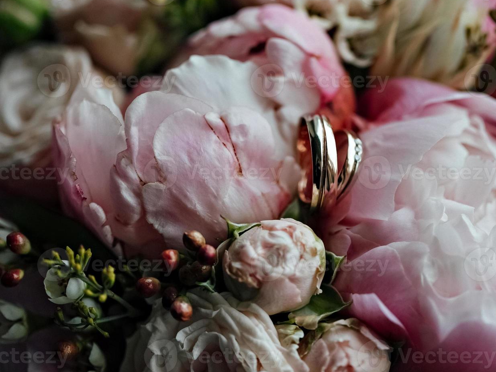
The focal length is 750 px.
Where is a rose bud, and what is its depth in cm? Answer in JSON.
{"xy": [275, 266], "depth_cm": 15.9}
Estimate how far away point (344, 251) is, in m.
0.176
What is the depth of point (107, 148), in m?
0.174
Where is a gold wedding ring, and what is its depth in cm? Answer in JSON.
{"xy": [325, 162], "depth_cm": 17.6}
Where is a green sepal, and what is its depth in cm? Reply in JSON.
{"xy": [319, 308], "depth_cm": 17.1}
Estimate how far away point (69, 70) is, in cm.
23.7
